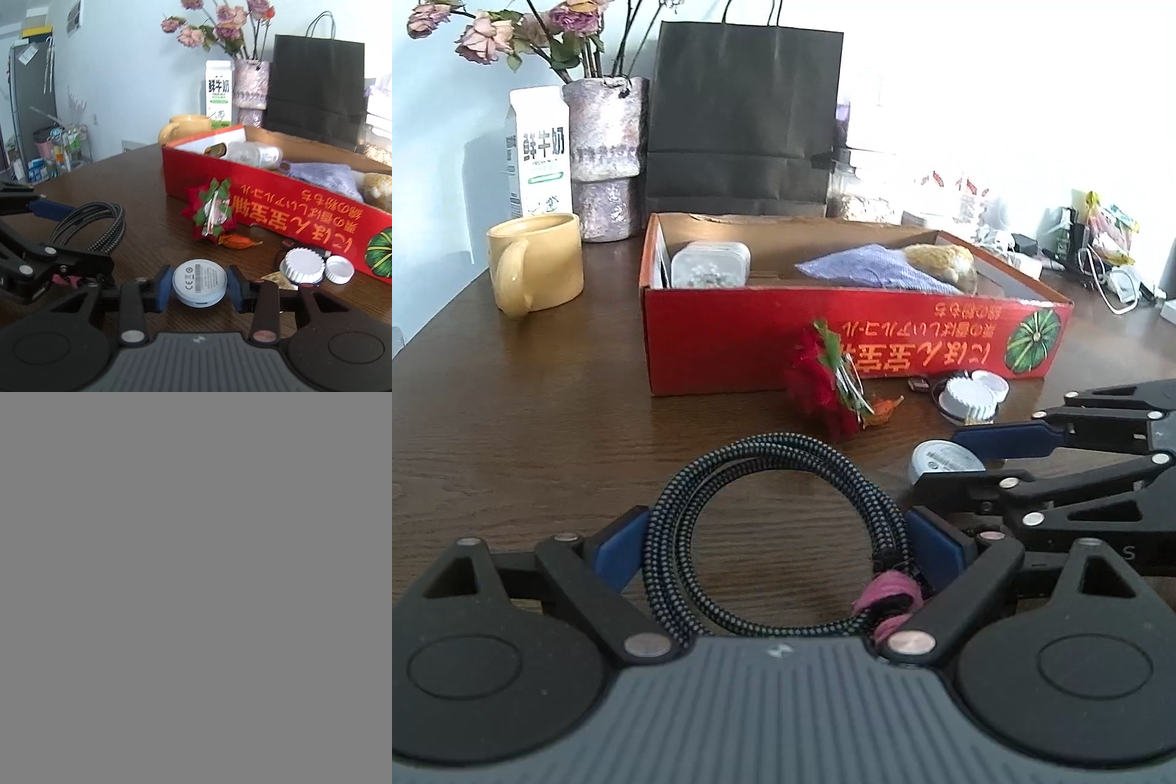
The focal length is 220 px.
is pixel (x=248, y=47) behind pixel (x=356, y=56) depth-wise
Yep

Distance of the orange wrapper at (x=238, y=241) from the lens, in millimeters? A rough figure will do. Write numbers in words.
Two hundred nine millimetres

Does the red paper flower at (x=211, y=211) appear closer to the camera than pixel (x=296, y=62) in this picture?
Yep

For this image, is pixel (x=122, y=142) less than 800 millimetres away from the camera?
Nope

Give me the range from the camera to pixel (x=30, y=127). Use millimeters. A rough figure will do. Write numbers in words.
One thousand nine hundred forty-four millimetres

